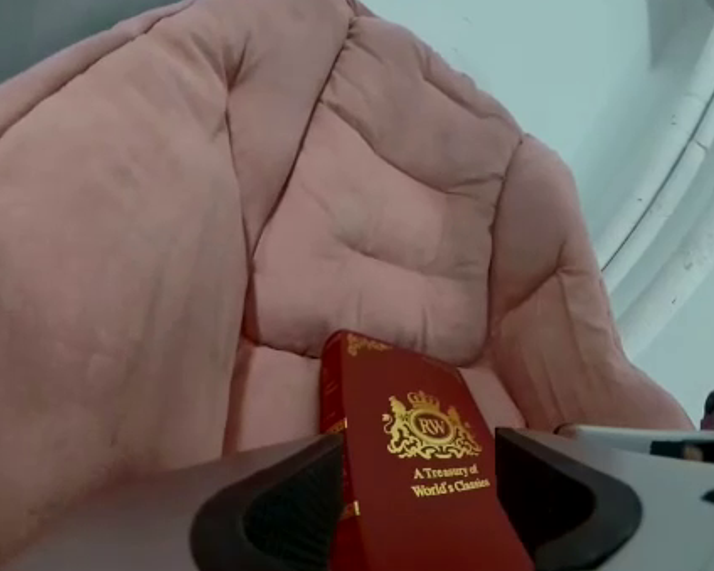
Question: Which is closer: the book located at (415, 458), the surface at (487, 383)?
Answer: book located at (415, 458)

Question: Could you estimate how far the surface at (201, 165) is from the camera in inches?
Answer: 5.1

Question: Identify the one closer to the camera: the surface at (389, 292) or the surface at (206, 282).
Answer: surface at (206, 282)

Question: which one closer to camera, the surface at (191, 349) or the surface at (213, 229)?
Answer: surface at (191, 349)

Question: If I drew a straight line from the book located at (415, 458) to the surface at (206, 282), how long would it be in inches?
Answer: 7.1

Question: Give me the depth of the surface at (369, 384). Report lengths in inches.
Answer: 8.2

